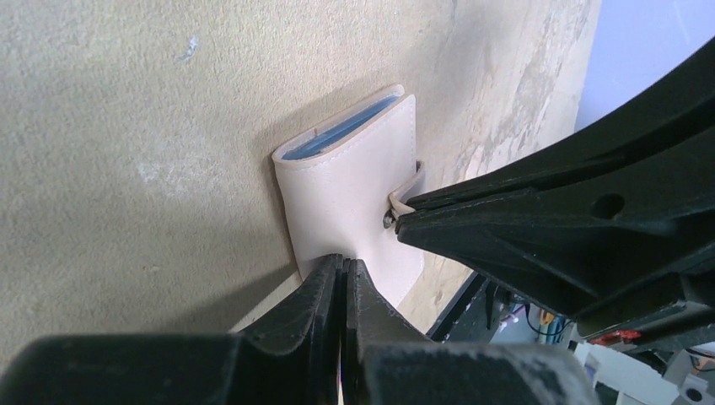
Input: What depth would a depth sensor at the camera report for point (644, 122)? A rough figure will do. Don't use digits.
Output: Four inches.
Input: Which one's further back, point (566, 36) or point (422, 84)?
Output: Point (566, 36).
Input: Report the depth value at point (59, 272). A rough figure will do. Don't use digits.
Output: Three inches.
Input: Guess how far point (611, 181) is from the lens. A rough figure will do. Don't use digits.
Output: Four inches.
